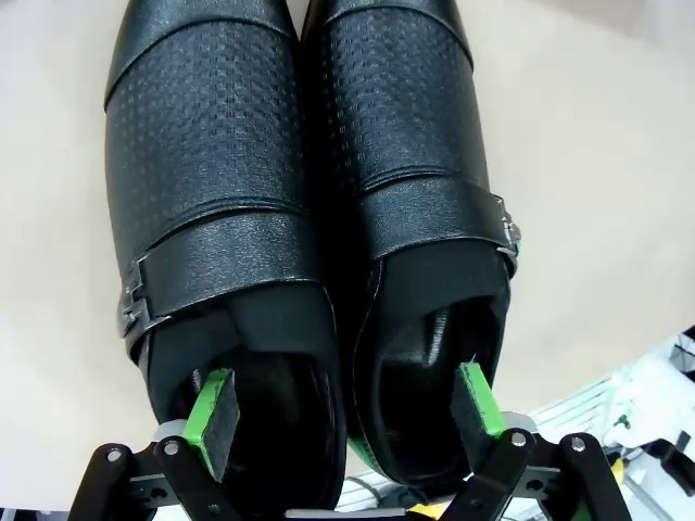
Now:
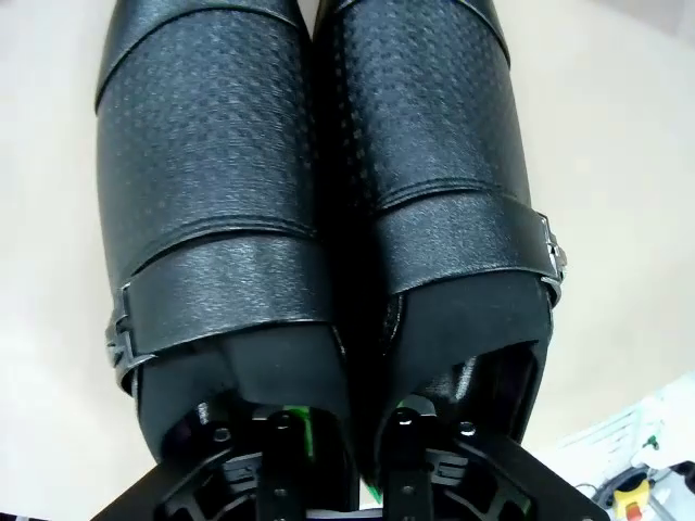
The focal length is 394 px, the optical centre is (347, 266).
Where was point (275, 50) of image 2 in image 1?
[272, 58]
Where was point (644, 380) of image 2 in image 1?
[608, 357]
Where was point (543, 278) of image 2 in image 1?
[499, 248]
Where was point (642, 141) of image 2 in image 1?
[600, 135]
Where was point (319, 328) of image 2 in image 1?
[313, 286]
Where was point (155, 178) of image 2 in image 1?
[171, 166]
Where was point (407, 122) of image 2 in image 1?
[384, 120]
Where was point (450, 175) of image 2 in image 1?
[419, 163]
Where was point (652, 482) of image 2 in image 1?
[626, 461]
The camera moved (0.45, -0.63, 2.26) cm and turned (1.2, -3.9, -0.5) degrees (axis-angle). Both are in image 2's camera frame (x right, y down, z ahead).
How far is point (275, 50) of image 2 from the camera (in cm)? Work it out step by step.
Same point in image 1: (272, 58)
Lens distortion: too large to triangulate
Estimated depth ≈ 10.8 cm
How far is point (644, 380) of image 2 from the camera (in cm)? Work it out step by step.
Same point in image 1: (608, 357)
Lens distortion: too large to triangulate
Estimated depth ≈ 27.9 cm
